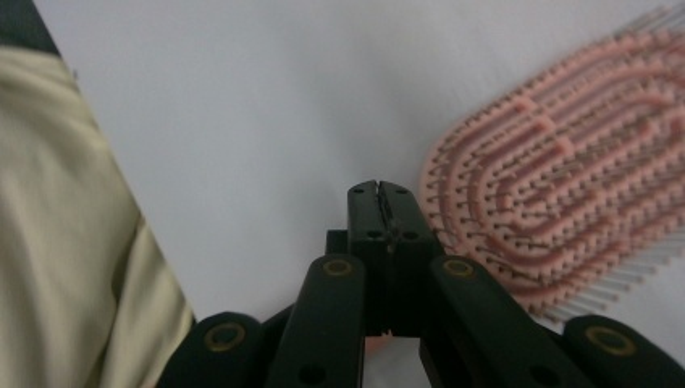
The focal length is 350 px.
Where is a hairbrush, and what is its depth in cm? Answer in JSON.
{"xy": [553, 189], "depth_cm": 13.0}
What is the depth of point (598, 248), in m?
0.13
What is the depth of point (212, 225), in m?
0.13
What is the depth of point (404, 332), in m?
0.07
